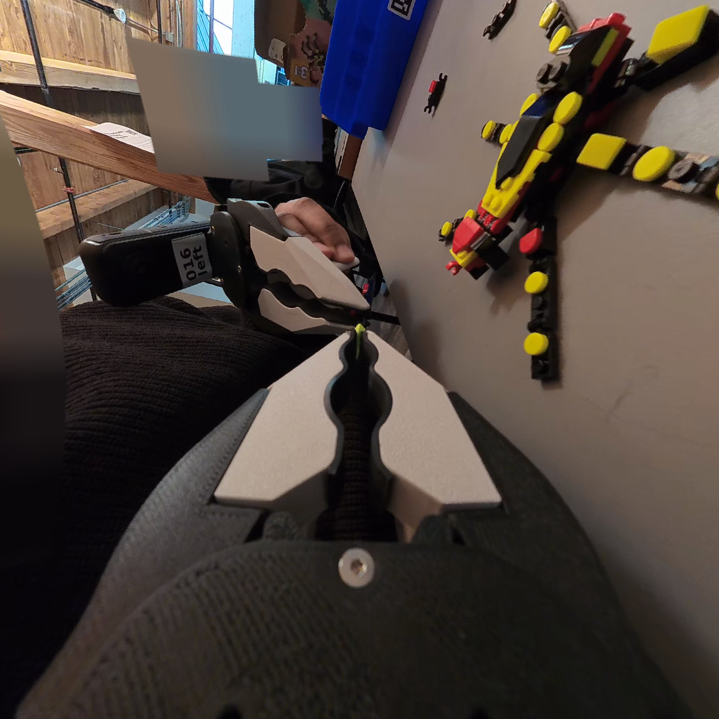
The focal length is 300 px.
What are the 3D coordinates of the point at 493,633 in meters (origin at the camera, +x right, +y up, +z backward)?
(0.019, -0.039, -0.043)

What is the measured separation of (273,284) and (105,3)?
585.3cm

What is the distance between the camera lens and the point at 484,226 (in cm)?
13.5

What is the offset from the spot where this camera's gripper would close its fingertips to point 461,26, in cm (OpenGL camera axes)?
(8.4, 26.0, -9.6)

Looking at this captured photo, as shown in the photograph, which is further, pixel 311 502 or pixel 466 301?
pixel 466 301

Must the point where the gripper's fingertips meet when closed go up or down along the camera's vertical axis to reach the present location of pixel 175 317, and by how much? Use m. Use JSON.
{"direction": "up", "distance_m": 0.029}

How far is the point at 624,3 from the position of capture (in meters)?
0.108

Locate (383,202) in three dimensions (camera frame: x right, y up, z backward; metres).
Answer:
(0.031, 0.203, -0.389)

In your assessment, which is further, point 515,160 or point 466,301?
point 466,301

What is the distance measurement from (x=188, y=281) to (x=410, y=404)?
223 millimetres

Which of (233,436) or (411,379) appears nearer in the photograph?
(233,436)

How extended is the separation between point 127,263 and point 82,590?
181mm

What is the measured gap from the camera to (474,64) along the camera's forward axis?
0.699 ft

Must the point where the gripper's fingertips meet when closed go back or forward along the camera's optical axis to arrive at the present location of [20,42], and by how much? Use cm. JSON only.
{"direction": "forward", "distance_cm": 239.8}

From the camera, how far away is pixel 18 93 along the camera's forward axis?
99.33 inches

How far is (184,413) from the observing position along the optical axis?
218 mm

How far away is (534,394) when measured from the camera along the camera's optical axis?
0.369 feet

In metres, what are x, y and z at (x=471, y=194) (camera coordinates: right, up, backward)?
(0.068, 0.100, -0.183)

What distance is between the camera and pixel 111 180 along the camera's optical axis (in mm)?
3914

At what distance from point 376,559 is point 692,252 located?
0.104 meters

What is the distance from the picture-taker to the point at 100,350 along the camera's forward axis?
0.778 ft

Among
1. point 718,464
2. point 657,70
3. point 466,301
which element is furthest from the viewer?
point 466,301

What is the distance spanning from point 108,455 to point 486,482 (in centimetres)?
21.3

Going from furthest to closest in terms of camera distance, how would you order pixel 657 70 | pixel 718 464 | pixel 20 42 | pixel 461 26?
pixel 20 42, pixel 461 26, pixel 657 70, pixel 718 464

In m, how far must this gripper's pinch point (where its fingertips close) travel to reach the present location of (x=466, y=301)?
0.064

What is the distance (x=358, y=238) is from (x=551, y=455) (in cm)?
68.4

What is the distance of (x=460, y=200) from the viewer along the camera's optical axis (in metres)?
0.195
